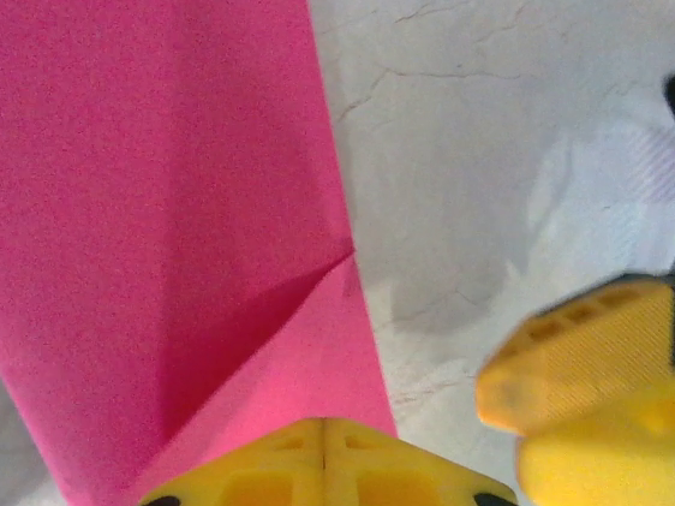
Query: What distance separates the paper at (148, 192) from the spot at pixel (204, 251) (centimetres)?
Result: 1.9 cm.
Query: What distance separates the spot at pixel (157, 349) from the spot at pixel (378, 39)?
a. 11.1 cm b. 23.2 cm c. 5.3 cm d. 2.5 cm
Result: a.
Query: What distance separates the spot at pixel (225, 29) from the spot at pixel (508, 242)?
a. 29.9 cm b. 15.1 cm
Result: b.
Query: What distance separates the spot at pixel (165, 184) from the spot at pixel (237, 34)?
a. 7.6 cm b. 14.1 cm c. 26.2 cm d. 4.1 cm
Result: d.
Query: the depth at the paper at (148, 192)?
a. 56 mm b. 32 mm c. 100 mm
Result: c.
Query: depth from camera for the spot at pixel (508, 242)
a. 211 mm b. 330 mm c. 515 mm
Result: a.
